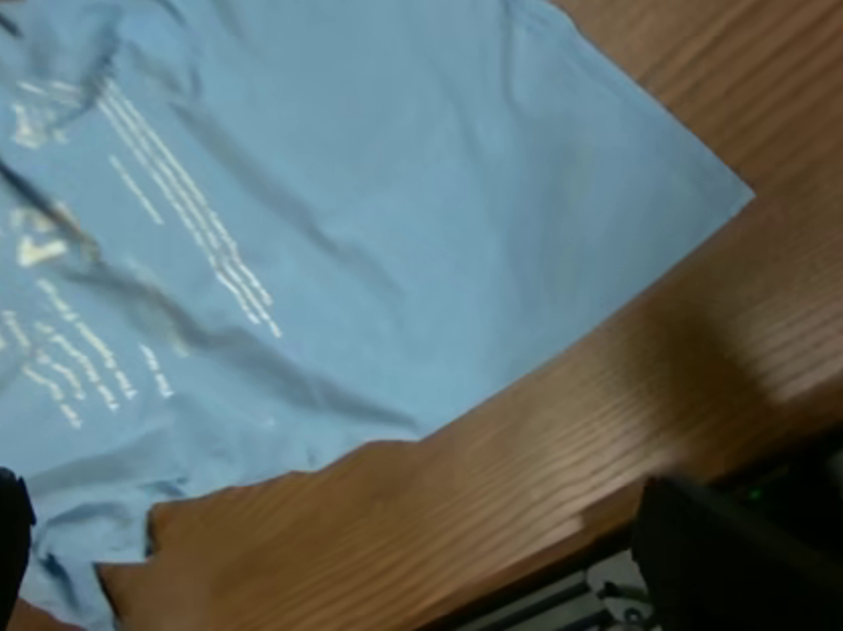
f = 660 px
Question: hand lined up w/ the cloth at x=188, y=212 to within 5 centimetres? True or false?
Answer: False.

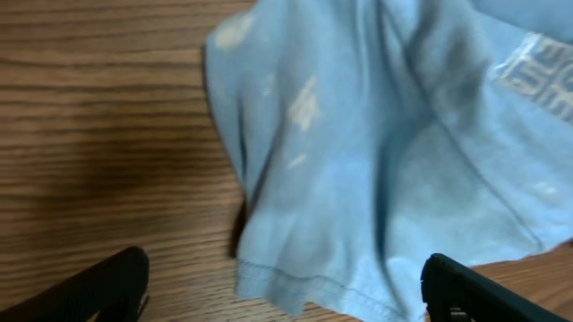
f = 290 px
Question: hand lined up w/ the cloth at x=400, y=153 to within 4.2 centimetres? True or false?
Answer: False.

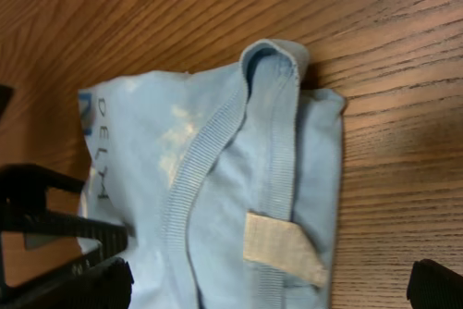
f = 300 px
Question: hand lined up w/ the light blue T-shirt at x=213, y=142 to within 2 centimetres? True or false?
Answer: False.

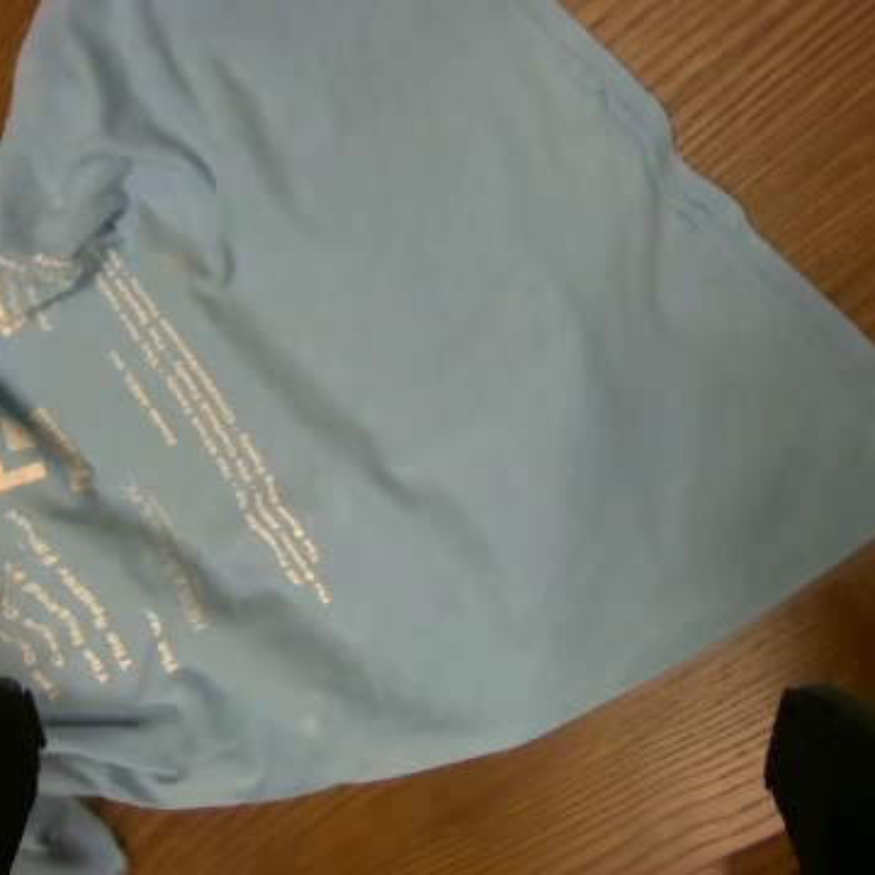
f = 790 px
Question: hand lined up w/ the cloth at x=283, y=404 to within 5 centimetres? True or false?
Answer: False.

